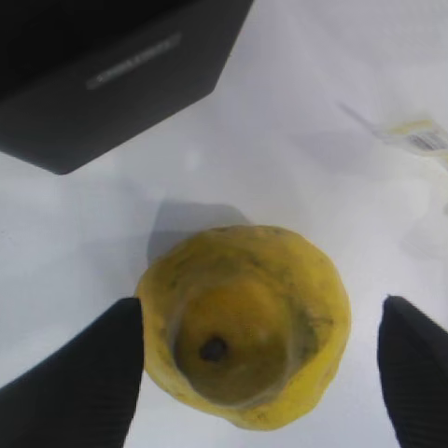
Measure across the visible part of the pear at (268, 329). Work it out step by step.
True size ≈ 7.0 cm
Edges: (142, 277), (341, 360)
Size in pixels = √((341 − 142)² + (360 − 277)²) = 216 px
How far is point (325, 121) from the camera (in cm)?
20.1
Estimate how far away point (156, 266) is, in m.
0.154
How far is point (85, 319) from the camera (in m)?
0.179
